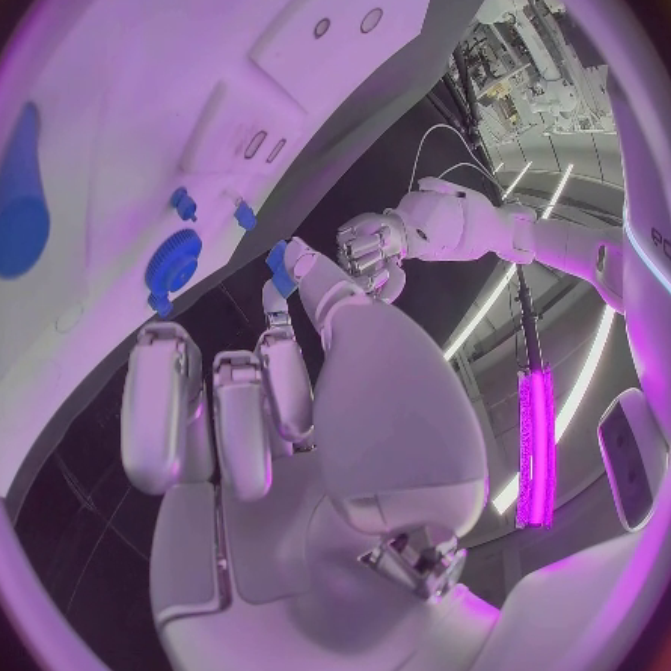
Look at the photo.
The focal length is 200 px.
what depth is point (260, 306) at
88.4 cm.
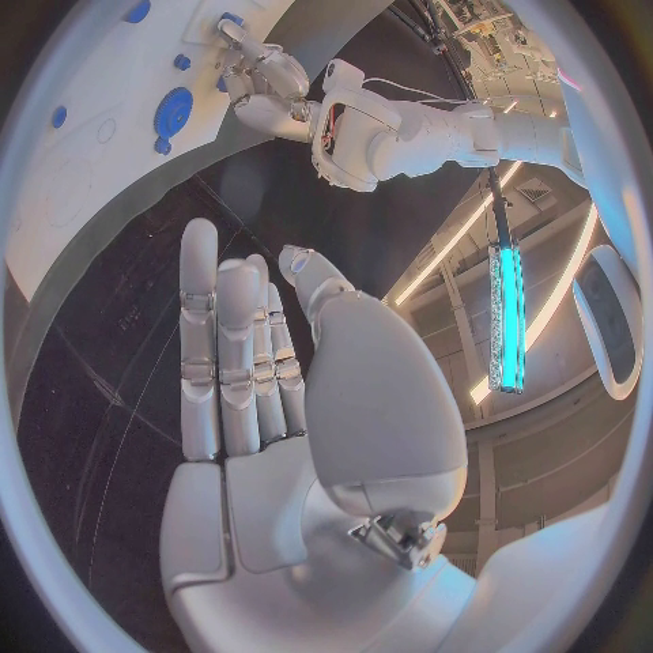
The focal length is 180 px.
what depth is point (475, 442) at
105.4 cm.
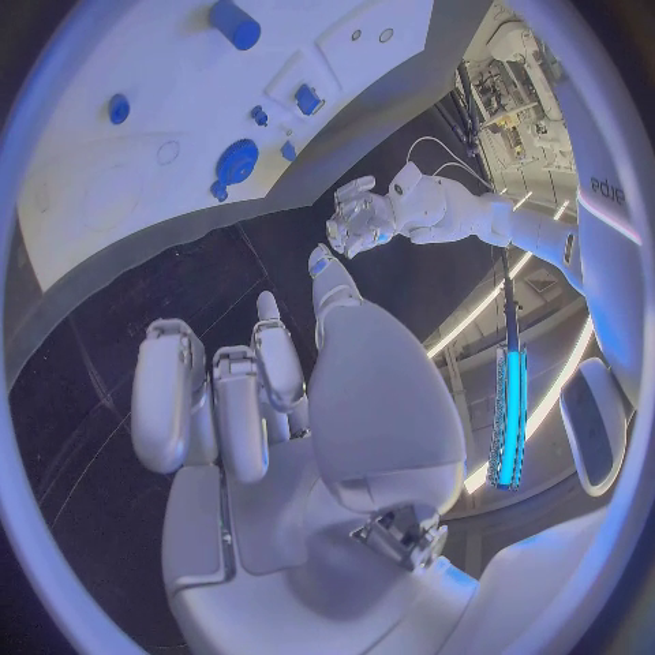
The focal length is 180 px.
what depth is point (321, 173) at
47.3 cm.
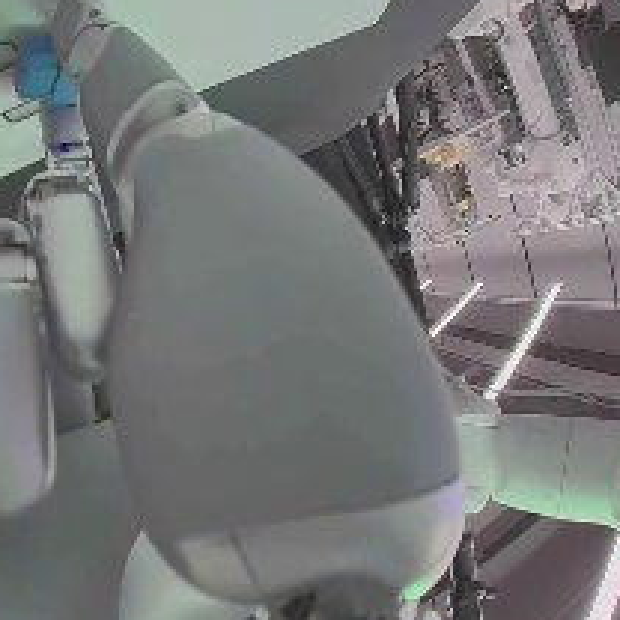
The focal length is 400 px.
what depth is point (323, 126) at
50.0 cm.
